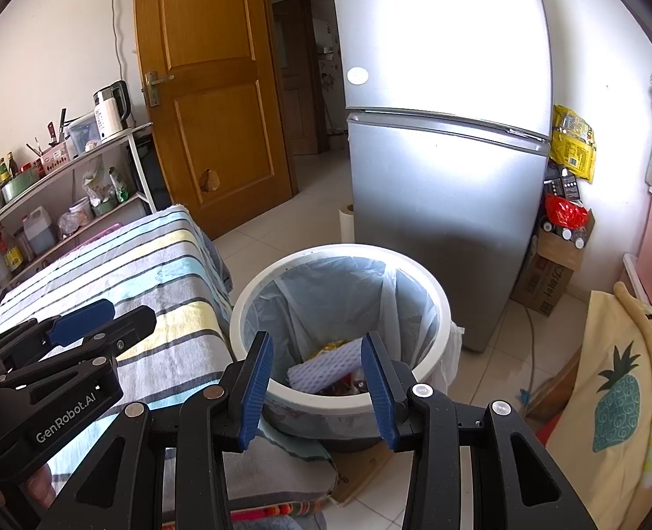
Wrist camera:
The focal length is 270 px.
Based on this photo, what's the distance between the spot at (406, 435) and the spot at (440, 115)?
(A) 7.7 centimetres
(B) 56.6 centimetres
(C) 29.1 centimetres
(D) 15.0 centimetres
-> B
Is the spot at (245, 127) more than 79 centimetres from where the picture was taken?
(A) Yes
(B) No
-> A
Tell me the distance from the viewpoint to the spot at (496, 148).
(A) 40.7 centimetres
(B) 75.8 centimetres
-> A
From where the camera stands, is the spot at (406, 435) or the spot at (333, 341) closer?
(A) the spot at (333, 341)
(B) the spot at (406, 435)
-> B
Let me check the distance from the spot at (496, 148) to the spot at (242, 236).
(A) 129.4 centimetres
(B) 240.6 centimetres
-> A
Who's closer to the camera, the spot at (242, 236) or the spot at (440, 115)?
(A) the spot at (242, 236)
(B) the spot at (440, 115)
-> B
In the actual world, the spot at (245, 127) is how far from the spot at (262, 373)?
(A) 281.5 centimetres
(B) 153.1 centimetres
-> B
